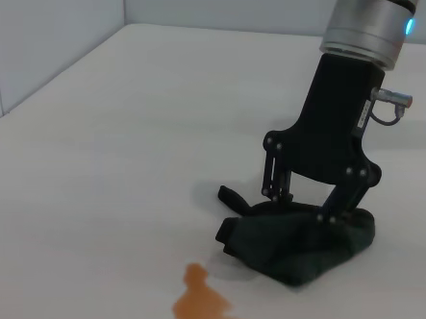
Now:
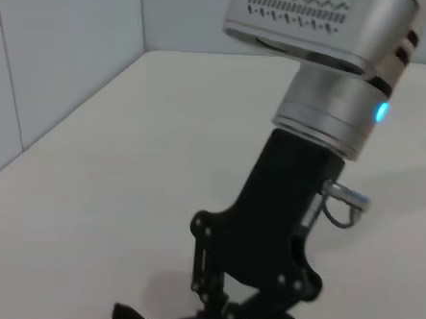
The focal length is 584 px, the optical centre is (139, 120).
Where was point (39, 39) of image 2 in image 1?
[22, 6]
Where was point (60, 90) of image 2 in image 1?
[41, 58]
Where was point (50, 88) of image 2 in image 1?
[31, 55]
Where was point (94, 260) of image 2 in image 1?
[72, 216]
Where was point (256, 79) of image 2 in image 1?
[233, 52]
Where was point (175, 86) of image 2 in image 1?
[155, 58]
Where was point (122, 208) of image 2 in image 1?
[100, 169]
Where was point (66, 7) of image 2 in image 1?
out of view
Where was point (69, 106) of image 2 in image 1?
[50, 73]
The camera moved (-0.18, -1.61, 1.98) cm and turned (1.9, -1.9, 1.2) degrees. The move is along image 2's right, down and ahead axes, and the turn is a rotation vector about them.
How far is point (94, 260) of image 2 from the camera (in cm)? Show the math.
Same point in image 1: (72, 216)
Lens distortion: small
With the camera's turn undone = (72, 216) rotated by (-1.9, 1.9, -1.2) degrees = (93, 237)
Shift in y = 237 - 260 = -23 px
Pixels from centre = 237 - 120 = 117 px
Depth = (focal length × move down - pixels from centre × move ahead) / shift = (584 × (-1.61) - 117 × 1.98) / (-23) = (-940.24 - 231.66) / (-23) = -1171.9 / (-23) = 51.0 cm
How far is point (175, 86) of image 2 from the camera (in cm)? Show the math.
Same point in image 1: (155, 58)
Lens distortion: small
With the camera's turn undone = (155, 58) rotated by (-1.9, 1.9, -1.2) degrees = (173, 77)
Shift in y = 77 - 86 = -9 px, too small to triangulate
Depth by eye ≈ 86.2 cm
